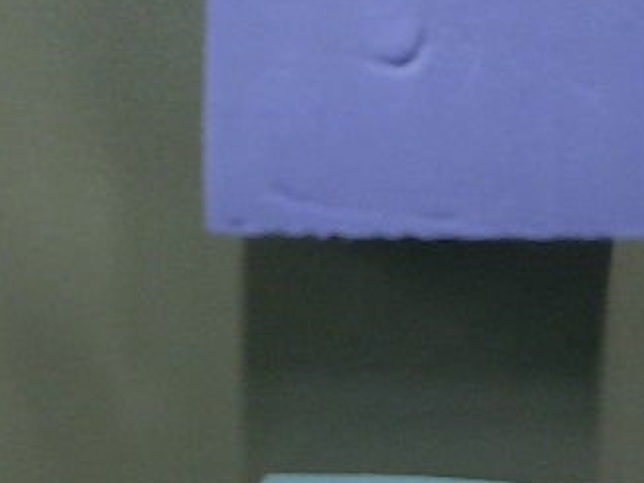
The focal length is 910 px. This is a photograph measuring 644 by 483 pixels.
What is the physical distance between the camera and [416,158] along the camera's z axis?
9.9cm

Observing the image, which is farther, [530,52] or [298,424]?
[298,424]

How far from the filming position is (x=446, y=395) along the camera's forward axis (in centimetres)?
16.4

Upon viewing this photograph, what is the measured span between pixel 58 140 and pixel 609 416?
0.361 feet

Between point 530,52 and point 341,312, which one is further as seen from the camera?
point 341,312

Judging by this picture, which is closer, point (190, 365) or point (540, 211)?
point (540, 211)

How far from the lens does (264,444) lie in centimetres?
16.6

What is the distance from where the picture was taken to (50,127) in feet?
0.54

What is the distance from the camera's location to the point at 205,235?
164 millimetres

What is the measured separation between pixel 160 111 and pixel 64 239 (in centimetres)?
2.9

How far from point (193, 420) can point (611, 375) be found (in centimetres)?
7.5

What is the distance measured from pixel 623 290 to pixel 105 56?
101mm

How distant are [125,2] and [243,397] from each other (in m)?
0.07

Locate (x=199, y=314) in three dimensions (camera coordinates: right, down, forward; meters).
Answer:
(-0.022, 0.013, 0.165)

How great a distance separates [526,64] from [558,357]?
0.256ft

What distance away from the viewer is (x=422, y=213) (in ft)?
0.33

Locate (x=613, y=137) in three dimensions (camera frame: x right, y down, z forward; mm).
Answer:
(32, -11, 98)

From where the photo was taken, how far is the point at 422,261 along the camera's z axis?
6.37 inches

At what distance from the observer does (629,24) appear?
0.318ft

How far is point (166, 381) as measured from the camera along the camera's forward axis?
0.546ft

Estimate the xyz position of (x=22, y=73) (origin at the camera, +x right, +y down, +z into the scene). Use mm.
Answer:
(-54, -30, 163)
